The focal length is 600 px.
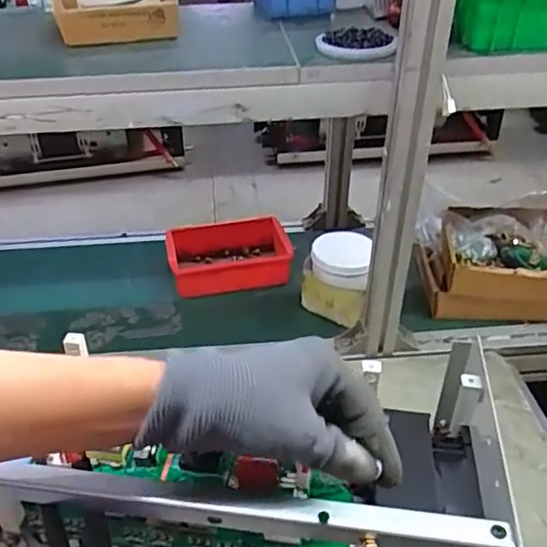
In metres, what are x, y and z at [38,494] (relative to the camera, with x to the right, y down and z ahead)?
(-0.137, 0.128, 0.335)

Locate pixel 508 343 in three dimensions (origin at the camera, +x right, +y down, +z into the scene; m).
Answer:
(0.347, 0.104, 0.895)

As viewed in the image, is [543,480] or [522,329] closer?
[543,480]

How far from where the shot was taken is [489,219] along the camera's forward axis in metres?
0.938

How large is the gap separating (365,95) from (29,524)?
1.768 feet

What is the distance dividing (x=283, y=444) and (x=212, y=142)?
117.6cm

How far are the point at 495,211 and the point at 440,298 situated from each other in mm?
181

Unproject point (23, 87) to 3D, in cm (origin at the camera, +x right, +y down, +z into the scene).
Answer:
(-26.7, -19.8, 63.0)

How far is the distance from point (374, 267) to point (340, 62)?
0.850 ft

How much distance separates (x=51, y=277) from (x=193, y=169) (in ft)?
1.597

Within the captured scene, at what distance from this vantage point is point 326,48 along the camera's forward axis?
67.2 cm

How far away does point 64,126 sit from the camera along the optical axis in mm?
659

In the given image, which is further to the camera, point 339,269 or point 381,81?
point 339,269

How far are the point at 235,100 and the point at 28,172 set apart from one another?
30.67 inches

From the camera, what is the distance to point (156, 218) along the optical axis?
1220 mm

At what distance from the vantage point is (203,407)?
0.293m

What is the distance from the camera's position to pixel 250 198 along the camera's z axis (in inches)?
48.33

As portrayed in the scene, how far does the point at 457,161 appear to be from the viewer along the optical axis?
1352 millimetres

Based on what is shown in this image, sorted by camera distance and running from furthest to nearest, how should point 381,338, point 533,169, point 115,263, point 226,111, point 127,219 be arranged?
point 533,169 → point 127,219 → point 115,263 → point 381,338 → point 226,111

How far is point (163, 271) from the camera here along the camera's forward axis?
1.018 m

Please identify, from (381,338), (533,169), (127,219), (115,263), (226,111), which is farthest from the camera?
(533,169)

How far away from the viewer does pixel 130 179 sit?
131.0cm

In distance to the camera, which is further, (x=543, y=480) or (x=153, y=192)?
(x=153, y=192)
